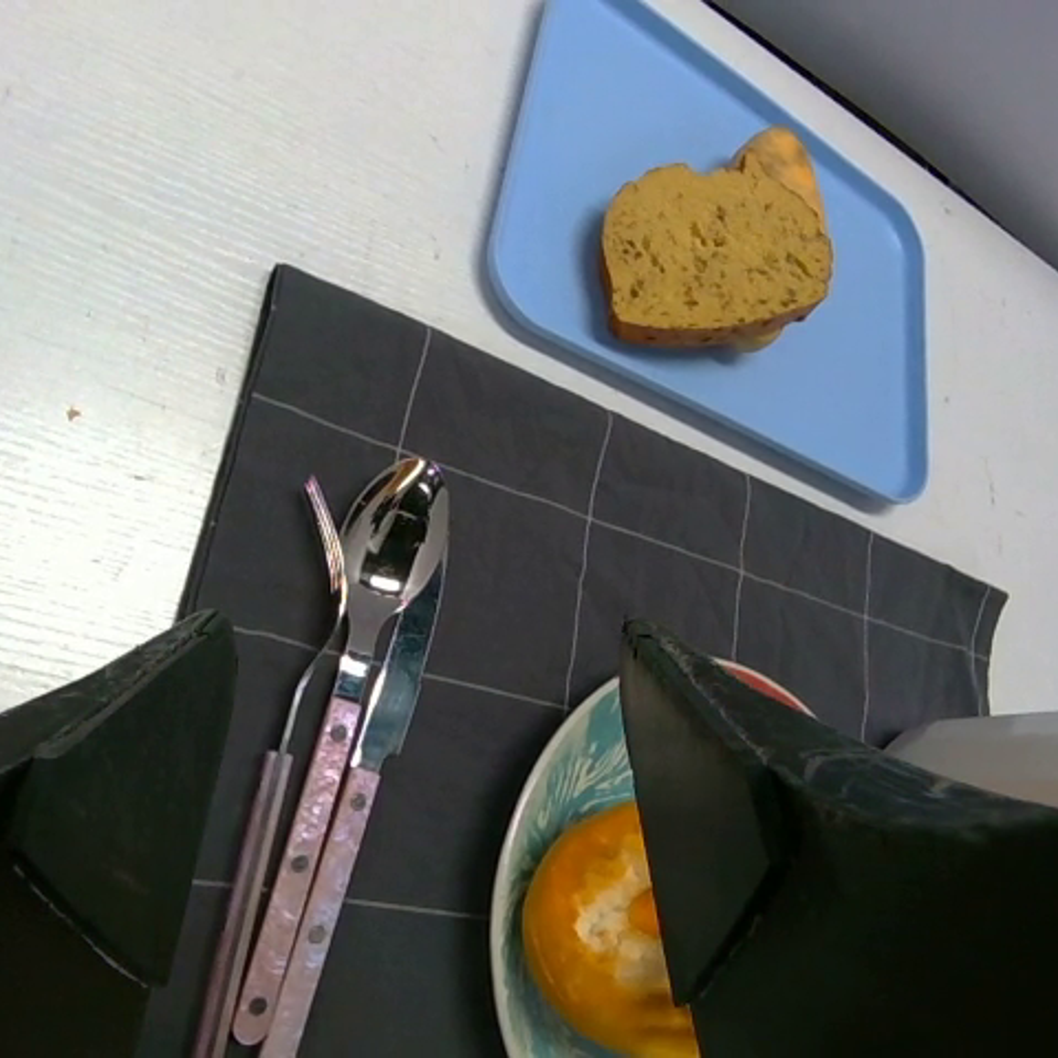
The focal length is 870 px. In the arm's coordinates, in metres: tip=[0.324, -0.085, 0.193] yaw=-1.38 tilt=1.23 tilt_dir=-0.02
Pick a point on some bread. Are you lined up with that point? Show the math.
Bread: at (616, 937)
Where the gripper would land if lowered vertically: (177, 712)
Offset right in the image ≈ 0.138 m
Offset up in the image ≈ -0.072 m
Image right, in the arm's axes = (cos(yaw), sin(yaw)) = (cos(-1.38), sin(-1.38)) = (0.190, -0.982)
Image up, in the arm's axes = (-sin(yaw), cos(yaw)) = (0.982, 0.190)
Move = offset right × image right + offset up × image up = 0.138 × (0.190, -0.982) + (-0.072) × (0.982, 0.190) = (-0.044, -0.149) m
New position = tip + move = (0.324, -0.085) + (-0.044, -0.149) = (0.280, -0.234) m
Length of the move = √((-0.044)² + (-0.149)²) = 0.155 m
Lined up (within 0.02 m)? 0.155 ≥ 0.02, so no
